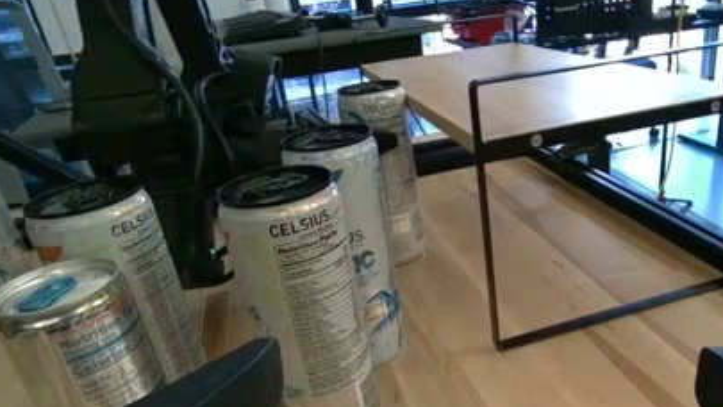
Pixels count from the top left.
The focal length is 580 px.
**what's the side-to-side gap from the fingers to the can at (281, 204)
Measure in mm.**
Left by 84 mm

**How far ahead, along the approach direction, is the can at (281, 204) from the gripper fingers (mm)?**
151 mm

